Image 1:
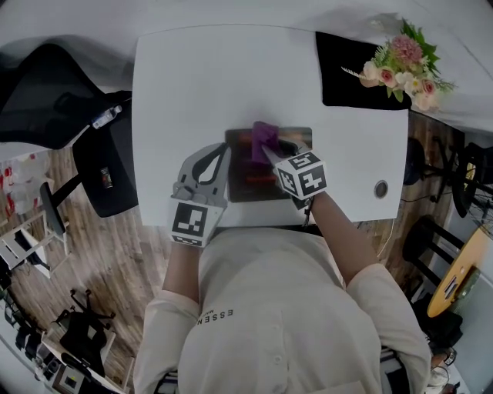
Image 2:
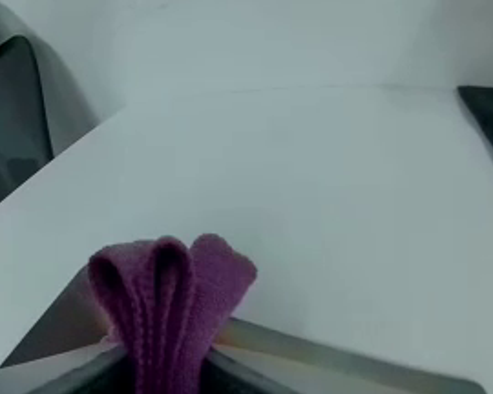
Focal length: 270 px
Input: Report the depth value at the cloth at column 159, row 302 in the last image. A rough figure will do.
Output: 4 inches
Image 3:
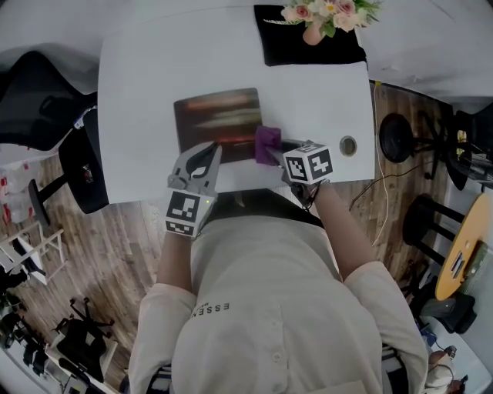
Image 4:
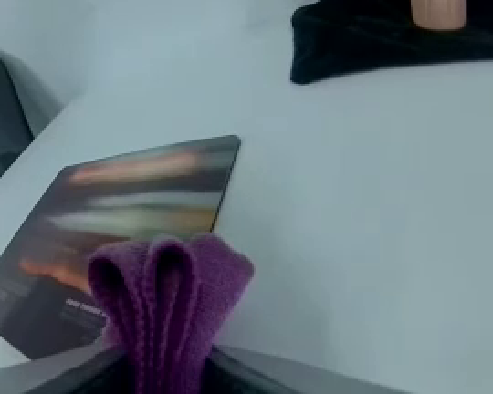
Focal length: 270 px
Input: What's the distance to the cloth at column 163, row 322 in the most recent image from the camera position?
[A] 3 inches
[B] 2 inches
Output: A
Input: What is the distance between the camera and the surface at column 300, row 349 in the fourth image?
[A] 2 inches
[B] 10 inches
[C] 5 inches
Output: C
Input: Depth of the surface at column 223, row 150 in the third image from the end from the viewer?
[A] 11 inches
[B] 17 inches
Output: A
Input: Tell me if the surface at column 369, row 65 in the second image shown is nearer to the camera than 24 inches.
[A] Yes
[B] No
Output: A
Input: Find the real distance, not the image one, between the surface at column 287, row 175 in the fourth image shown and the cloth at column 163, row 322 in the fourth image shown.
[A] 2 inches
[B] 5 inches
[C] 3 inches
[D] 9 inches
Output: B
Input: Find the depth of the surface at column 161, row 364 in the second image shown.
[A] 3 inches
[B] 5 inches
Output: A
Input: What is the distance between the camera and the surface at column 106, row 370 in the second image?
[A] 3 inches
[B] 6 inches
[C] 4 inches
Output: A
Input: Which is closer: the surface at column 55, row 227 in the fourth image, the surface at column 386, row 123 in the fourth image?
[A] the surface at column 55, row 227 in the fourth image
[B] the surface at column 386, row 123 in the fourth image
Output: B
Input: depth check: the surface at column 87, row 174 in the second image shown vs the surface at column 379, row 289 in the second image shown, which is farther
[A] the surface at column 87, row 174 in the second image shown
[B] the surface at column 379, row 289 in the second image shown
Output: A
